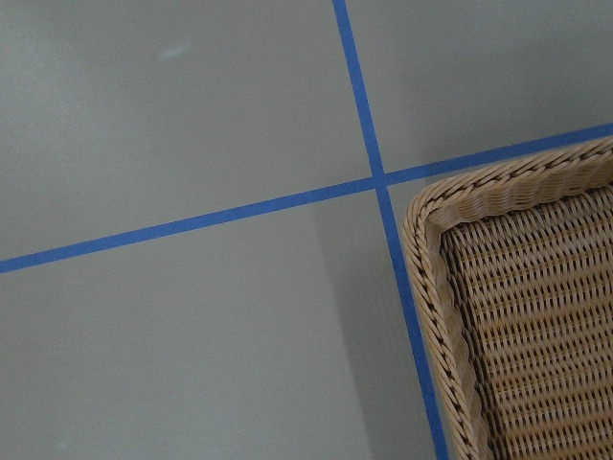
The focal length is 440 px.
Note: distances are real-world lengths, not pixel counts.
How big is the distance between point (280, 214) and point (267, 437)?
0.18 metres

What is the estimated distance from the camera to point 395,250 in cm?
36.8

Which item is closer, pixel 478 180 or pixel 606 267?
pixel 478 180

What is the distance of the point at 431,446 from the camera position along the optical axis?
0.36 m

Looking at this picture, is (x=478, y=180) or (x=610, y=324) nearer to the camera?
(x=478, y=180)

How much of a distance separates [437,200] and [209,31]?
0.781 ft

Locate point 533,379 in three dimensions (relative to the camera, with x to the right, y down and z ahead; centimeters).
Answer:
(17.8, 11.6, 34.9)

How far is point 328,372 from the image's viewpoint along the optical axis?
368mm

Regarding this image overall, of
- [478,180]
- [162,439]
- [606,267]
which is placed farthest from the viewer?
[162,439]

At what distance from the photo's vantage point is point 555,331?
35.0 cm

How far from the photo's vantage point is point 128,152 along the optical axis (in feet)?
1.23

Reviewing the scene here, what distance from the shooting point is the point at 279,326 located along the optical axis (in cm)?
37.0

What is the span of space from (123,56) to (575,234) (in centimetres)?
39.8

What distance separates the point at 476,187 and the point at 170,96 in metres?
0.26

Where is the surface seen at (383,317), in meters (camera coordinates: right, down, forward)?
(0.064, 0.071, 0.367)

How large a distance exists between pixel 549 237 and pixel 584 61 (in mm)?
151

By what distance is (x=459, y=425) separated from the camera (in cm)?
30.1

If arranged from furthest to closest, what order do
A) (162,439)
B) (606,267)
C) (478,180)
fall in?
1. (162,439)
2. (606,267)
3. (478,180)

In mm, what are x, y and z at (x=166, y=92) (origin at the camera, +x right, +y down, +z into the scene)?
(-118, -118, 375)

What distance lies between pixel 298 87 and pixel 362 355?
229 mm

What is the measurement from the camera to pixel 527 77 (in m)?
0.37

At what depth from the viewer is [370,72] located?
37.1 cm
